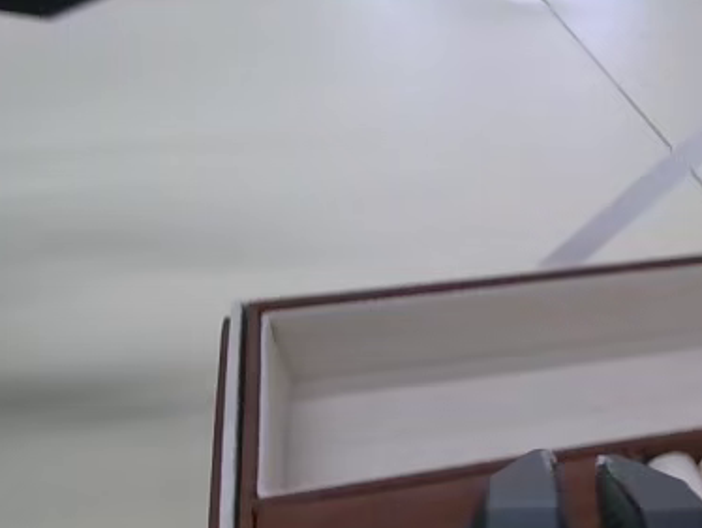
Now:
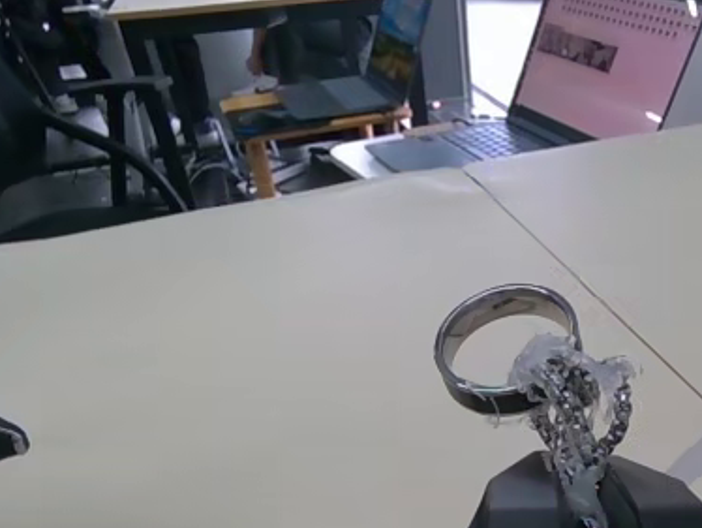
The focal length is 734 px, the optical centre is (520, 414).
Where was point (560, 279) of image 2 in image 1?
[599, 82]
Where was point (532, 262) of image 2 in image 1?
[577, 67]
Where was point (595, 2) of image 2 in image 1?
out of view
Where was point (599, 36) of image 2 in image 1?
out of view
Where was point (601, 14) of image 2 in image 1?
out of view
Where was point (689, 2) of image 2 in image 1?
out of view
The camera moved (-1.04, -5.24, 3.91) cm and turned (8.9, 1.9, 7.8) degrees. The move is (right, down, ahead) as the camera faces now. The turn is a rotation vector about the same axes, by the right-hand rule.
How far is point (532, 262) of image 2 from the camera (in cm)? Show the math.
In image 1: (577, 67)
Lens distortion: small
With the camera's turn undone = (577, 67) rotated by (-8.9, -1.9, -7.8) degrees = (513, 195)
Disparity in y = 195 - 262 = -67 px
Pixels from centre = 195 - 414 = -219 px
Depth = (focal length * move down - pixels from centre * move ahead) / disparity = (734 * (-5.24) - (-219) * 3.91) / (-67) = (-3846.16 - (-856.29)) / (-67) = -2989.87 / (-67) = 44.6 cm
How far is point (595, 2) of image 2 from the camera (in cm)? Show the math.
In image 1: out of view, so can't triangulate
Depth by eye ≈ 103.0 cm
